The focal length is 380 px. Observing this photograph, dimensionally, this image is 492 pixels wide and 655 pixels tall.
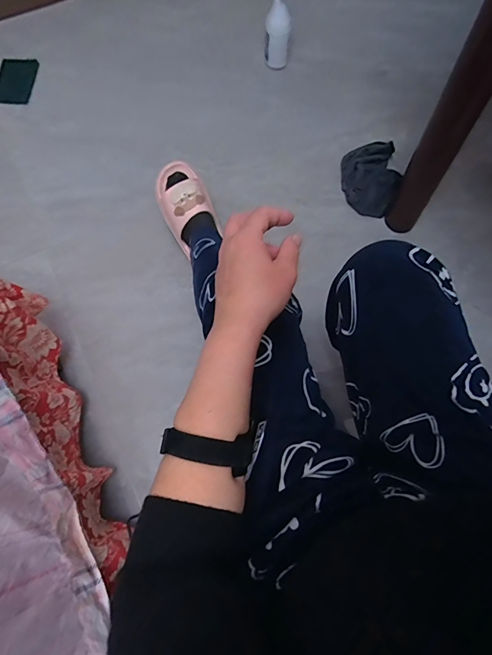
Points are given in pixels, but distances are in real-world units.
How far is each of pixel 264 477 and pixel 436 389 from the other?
0.204m

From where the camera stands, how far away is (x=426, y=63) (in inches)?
44.24

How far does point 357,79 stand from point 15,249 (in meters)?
1.083

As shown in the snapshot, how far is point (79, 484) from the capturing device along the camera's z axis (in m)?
0.595

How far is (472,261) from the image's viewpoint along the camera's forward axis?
0.969 m

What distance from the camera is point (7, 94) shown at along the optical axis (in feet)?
3.660

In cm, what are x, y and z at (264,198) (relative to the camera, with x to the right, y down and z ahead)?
(4.9, -33.3, 104.0)

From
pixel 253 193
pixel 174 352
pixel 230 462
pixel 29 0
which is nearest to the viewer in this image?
pixel 230 462

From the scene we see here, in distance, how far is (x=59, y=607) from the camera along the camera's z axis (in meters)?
0.414

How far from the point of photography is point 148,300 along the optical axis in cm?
89.9

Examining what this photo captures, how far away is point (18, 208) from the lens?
998mm

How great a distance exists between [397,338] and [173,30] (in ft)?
3.969

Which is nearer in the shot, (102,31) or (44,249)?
(44,249)

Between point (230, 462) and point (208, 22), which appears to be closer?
point (230, 462)

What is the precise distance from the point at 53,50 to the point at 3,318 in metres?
0.940

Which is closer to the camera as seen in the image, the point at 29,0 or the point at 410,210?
the point at 410,210

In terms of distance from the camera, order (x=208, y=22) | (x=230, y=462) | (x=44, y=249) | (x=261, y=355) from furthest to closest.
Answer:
(x=208, y=22), (x=44, y=249), (x=261, y=355), (x=230, y=462)

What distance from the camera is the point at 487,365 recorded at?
844 millimetres

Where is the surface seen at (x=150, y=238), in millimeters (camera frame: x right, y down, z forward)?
(-229, -206, 941)

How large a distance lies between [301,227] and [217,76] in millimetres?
544

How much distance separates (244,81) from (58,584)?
128.2cm

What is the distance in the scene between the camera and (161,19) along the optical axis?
1.173 m

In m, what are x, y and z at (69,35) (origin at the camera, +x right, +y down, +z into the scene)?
(-0.495, -0.807, 1.159)
